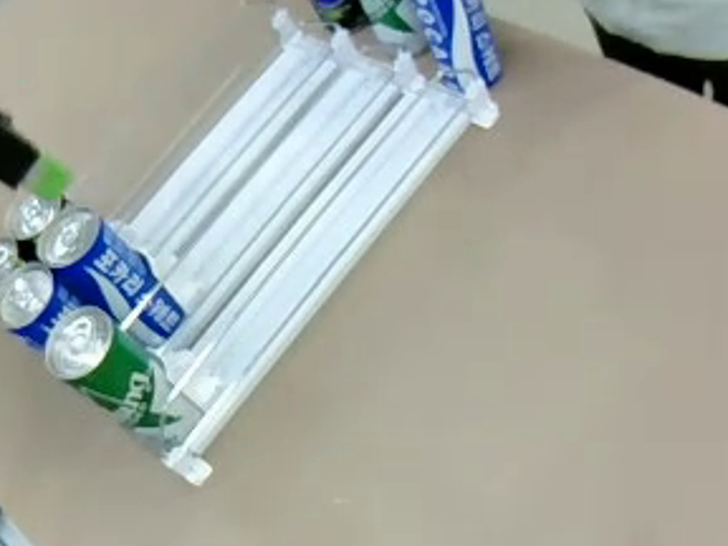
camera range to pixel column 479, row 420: 609 mm
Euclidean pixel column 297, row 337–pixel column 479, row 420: 159 mm
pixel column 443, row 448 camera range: 607 mm
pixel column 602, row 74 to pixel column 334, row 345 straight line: 311 mm
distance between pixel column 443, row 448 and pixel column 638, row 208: 227 mm
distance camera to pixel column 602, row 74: 727 mm
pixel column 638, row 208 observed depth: 654 mm
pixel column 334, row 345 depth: 675 mm
